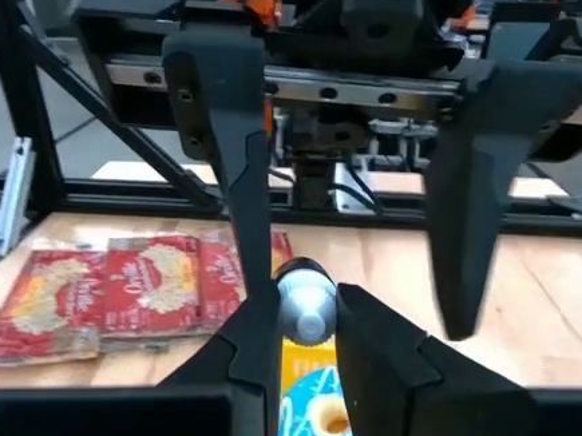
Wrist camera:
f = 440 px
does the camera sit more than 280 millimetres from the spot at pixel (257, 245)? Nope.
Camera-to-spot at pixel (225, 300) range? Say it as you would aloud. Three hundred ninety-nine millimetres.
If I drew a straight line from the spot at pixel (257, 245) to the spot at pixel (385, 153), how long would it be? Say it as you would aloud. Two thousand seventy millimetres.
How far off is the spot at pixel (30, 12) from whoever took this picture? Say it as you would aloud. Four hundred sixty-seven millimetres.
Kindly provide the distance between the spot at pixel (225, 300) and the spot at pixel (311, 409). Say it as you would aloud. One hundred sixty-one millimetres.
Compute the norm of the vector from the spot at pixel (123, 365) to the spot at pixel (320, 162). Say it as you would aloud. Three hundred twenty-five millimetres.
